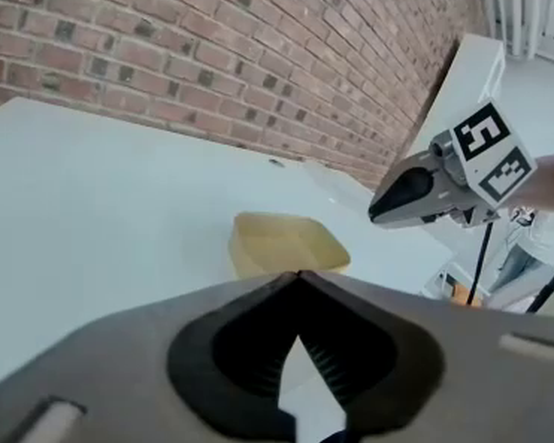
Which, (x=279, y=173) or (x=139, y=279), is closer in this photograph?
(x=139, y=279)

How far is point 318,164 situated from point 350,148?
8.30 inches

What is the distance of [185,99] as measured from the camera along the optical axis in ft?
1.71

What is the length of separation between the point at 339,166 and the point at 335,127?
239 mm

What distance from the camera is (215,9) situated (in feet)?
1.28

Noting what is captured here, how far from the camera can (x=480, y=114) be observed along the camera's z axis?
0.15m

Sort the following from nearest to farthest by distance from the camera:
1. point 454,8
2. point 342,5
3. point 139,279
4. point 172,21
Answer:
1. point 139,279
2. point 172,21
3. point 342,5
4. point 454,8

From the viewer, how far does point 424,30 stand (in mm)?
748

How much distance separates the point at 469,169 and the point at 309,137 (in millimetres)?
740

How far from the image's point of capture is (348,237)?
0.51 m

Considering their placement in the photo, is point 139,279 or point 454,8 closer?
point 139,279

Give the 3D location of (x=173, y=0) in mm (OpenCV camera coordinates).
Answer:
(-256, -480, 337)

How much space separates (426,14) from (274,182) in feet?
3.93

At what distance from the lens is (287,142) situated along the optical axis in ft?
2.62

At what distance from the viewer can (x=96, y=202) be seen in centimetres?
26.3

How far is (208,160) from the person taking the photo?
0.52 metres

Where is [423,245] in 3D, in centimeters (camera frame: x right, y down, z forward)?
(47.9, 9.9, 67.2)

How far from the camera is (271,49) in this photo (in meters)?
0.53

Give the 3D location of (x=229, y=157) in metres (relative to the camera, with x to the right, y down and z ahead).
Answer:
(-0.133, -0.171, 0.592)

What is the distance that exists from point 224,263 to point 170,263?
0.222ft

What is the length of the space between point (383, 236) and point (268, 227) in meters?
0.39

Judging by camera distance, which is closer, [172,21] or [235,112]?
[172,21]

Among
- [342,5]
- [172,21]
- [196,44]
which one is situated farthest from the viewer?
[342,5]
